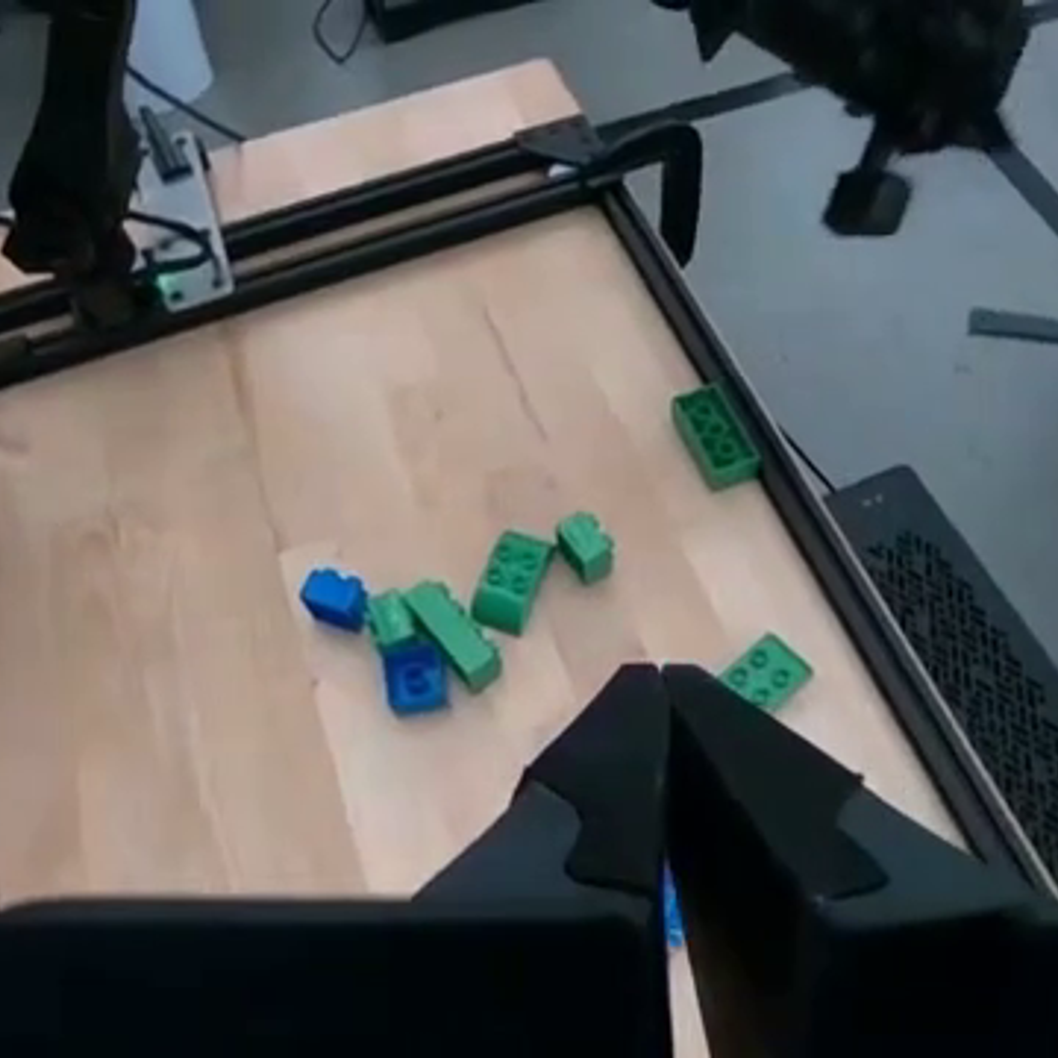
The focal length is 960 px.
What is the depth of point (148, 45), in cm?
196.9
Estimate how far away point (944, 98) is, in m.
0.518
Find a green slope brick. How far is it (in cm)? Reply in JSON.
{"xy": [709, 427], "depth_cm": 61.5}
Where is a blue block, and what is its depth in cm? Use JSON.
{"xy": [330, 589], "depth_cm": 55.4}
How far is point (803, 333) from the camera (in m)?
1.786
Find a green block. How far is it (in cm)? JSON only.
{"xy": [468, 650], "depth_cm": 53.0}
